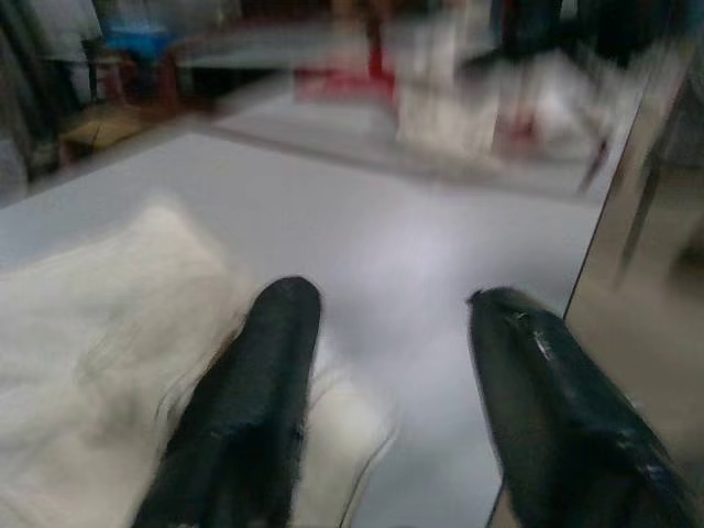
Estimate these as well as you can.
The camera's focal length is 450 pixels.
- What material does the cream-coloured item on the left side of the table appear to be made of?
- It appears to be made of soft fabric.
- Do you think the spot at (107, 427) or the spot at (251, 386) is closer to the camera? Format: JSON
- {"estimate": "spot at (251, 386)"}
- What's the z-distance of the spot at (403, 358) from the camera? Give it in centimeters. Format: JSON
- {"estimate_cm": 31.9}
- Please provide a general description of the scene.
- Two dark gripper fingers extend over a pale, smooth tabletop, with a cream-coloured, crumpled item lying at the left. Behind it, a blurred, cluttered background includes red, white and blue items, and a brownish floor is visible to the right.
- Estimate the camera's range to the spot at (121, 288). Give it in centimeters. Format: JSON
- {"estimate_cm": 37.8}
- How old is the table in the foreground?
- The photo cannot show its age.
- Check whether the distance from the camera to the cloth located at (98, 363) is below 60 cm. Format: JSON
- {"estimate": true}
